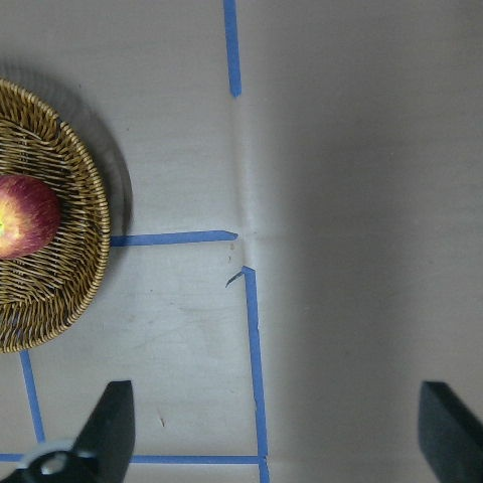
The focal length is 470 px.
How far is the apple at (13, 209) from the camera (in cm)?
37.9
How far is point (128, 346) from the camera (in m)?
0.464
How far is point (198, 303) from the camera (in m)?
0.444
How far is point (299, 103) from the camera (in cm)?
38.9
